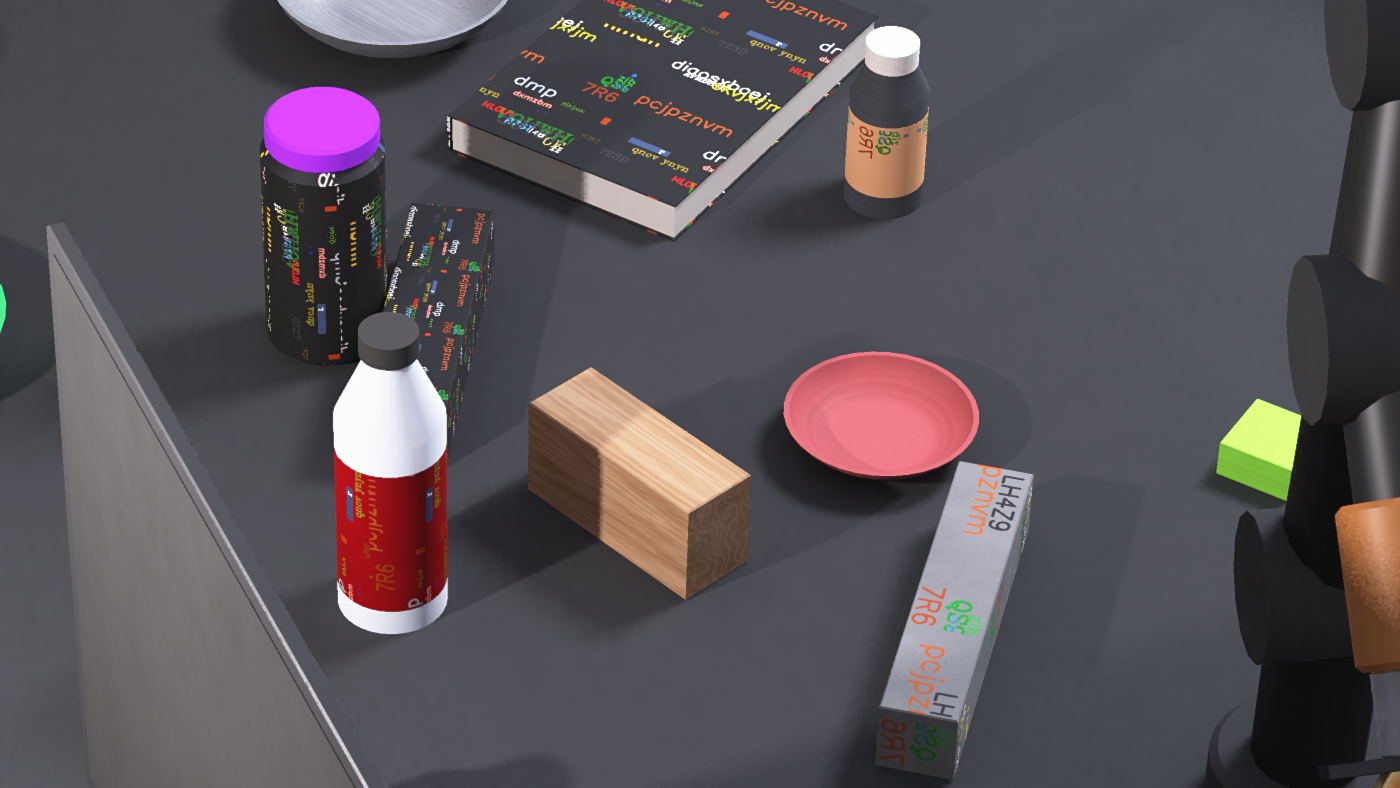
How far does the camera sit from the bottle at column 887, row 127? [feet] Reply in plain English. 8.8 ft, roughly.
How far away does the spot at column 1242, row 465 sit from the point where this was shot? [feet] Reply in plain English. I'd say 8.4 ft.
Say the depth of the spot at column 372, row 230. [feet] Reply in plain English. It's about 8.4 ft away.
